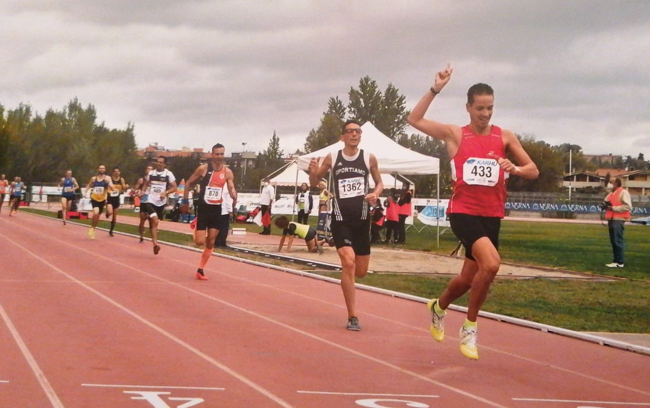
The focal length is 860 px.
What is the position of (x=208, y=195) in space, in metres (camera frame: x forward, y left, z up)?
(12.70, 1.73, 0.13)

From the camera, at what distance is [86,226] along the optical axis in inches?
1117

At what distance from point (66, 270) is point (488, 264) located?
863cm

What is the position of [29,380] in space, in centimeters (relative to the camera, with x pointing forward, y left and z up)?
(546, 188, -112)

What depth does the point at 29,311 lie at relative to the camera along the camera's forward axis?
8.58 metres

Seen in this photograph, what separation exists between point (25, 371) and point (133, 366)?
723mm

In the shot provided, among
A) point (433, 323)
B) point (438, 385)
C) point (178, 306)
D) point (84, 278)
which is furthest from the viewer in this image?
point (84, 278)

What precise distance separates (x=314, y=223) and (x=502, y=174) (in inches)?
1320

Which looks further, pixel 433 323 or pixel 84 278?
pixel 84 278

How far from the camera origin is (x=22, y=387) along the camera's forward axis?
5258mm

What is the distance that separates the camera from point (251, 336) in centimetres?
754

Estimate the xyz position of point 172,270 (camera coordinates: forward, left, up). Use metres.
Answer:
(13.85, 2.46, -1.08)

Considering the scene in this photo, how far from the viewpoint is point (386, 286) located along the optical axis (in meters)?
12.3

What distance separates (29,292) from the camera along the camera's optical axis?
1020 centimetres

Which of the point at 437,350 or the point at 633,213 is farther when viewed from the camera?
the point at 633,213

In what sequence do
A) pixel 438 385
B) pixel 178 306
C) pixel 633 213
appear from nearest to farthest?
pixel 438 385 → pixel 178 306 → pixel 633 213

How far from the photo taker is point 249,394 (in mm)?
5293

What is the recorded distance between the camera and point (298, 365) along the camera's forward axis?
6293 mm

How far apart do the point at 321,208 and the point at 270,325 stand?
44.9 feet

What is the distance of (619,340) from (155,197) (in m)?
12.3

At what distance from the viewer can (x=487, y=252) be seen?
629 cm

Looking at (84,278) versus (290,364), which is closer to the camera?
(290,364)

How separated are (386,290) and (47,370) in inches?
254
